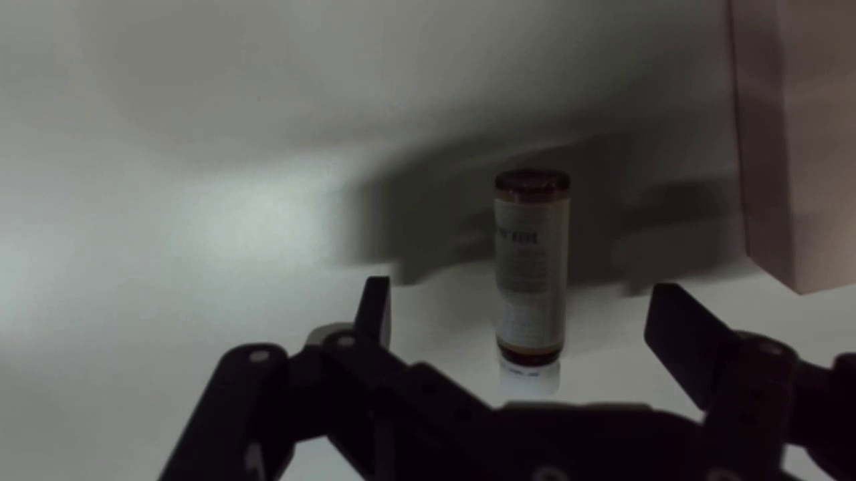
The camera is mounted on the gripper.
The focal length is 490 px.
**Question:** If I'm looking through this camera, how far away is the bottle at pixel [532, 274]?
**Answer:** 0.155 metres

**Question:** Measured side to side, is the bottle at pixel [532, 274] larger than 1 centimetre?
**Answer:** yes

